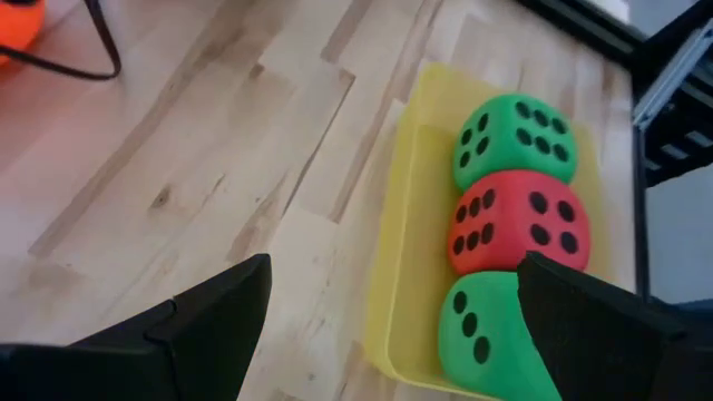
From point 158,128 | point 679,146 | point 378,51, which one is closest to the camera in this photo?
point 158,128

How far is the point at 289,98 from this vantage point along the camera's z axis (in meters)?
0.33

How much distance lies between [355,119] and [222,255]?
175mm

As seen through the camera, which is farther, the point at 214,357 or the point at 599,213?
the point at 599,213

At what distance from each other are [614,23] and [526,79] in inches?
9.10

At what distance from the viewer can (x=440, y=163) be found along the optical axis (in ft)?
1.18

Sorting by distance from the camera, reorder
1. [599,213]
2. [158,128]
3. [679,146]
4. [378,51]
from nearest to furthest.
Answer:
[158,128] → [599,213] → [378,51] → [679,146]

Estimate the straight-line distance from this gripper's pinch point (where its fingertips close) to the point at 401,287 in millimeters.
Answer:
195

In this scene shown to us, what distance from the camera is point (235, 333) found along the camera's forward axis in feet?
0.27

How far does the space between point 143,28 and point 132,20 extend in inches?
0.45

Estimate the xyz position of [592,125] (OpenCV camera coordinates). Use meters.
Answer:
(0.303, -0.103, 0.467)

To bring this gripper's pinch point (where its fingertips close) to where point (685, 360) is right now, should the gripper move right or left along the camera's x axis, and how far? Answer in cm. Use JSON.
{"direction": "right", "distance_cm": 4.1}

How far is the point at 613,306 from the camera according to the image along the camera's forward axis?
0.07 m

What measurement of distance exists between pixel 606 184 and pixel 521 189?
24.2cm

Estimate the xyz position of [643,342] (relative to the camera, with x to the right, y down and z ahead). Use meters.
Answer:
(0.050, 0.024, 0.063)

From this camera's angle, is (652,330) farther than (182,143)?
No

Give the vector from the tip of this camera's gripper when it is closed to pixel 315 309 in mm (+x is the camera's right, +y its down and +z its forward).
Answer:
(-43, 60, 160)

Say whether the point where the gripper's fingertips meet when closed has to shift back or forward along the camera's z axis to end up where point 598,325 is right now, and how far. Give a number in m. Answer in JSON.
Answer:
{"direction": "back", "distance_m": 0.037}

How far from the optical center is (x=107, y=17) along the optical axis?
30.4 cm

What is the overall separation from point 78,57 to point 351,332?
30.4cm

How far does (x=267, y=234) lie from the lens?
0.28 meters

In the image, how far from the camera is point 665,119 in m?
0.58

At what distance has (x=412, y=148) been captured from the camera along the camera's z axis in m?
0.27

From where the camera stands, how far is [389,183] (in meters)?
0.33

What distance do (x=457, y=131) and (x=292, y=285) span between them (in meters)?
0.23

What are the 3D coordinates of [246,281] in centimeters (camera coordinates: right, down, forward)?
(-2.7, 1.9, 8.7)

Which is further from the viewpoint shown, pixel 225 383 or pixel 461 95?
pixel 461 95
